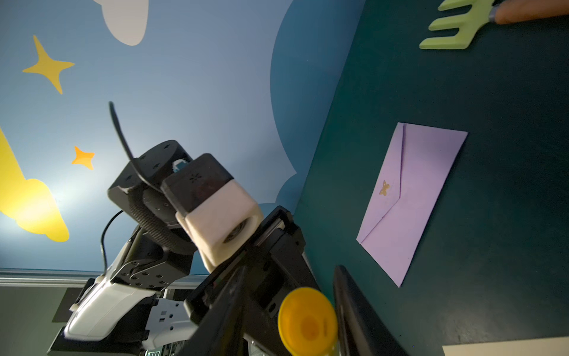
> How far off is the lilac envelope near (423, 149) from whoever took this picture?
11.8 inches
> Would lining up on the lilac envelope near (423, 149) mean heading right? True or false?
true
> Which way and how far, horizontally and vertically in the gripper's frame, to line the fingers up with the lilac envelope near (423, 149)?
right: 8.0 inches; down: 1.0 inches
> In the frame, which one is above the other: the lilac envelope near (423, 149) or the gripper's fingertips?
the lilac envelope near (423, 149)
